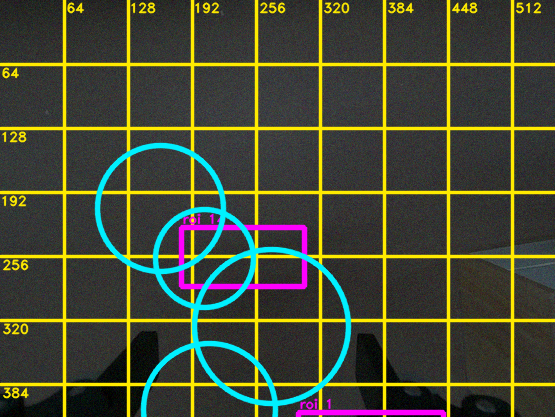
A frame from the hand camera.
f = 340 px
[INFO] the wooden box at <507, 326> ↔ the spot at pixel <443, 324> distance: 13 centimeters.
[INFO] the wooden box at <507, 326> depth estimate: 48 centimeters.
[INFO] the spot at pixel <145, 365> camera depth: 14 centimeters.
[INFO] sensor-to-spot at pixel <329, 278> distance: 58 centimeters.
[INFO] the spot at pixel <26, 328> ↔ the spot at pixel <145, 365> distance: 61 centimeters.
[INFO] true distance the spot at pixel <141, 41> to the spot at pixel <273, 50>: 21 centimeters.
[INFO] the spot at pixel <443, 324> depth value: 60 centimeters.
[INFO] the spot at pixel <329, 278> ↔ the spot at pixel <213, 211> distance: 23 centimeters.
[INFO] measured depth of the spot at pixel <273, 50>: 53 centimeters.
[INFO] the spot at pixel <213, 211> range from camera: 57 centimeters.
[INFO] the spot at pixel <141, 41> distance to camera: 53 centimeters.
